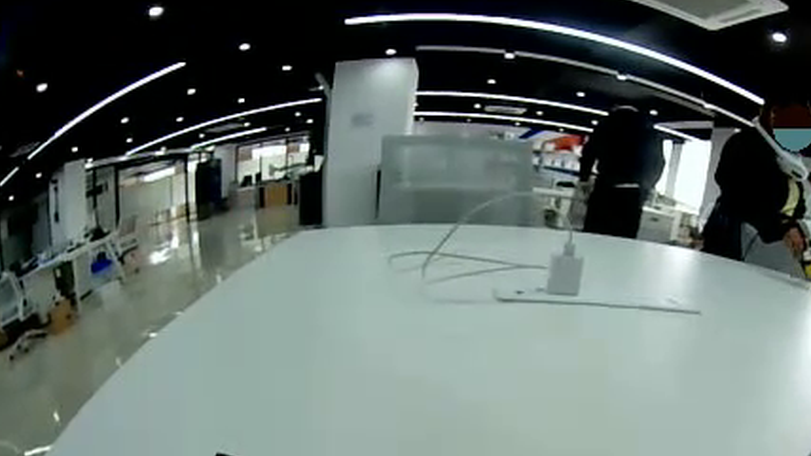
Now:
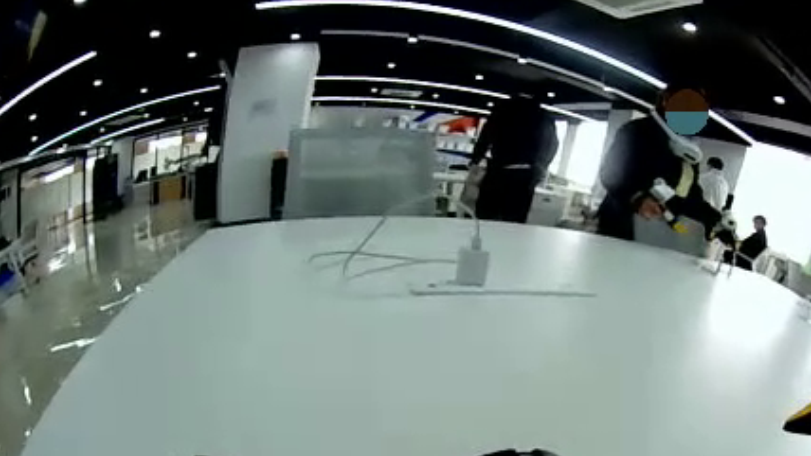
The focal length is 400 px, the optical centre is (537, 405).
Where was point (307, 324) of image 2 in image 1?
[376, 326]
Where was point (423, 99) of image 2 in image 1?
[527, 116]
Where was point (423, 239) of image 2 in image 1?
[513, 245]
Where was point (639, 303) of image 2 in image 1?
[746, 324]
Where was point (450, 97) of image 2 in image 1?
[553, 114]
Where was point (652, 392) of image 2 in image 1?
[757, 426]
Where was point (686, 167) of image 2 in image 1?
[793, 185]
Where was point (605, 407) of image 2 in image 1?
[700, 441]
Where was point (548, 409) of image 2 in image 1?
[632, 439]
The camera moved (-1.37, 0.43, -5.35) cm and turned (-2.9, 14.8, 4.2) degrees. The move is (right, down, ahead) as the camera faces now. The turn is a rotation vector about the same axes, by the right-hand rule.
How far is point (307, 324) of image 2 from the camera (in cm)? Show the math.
In image 1: (376, 326)
Lens distortion: too large to triangulate
Depth by eye: about 37.3 cm
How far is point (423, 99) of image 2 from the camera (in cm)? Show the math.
In image 1: (527, 116)
Lens distortion: too large to triangulate
Depth by eye: about 470.9 cm
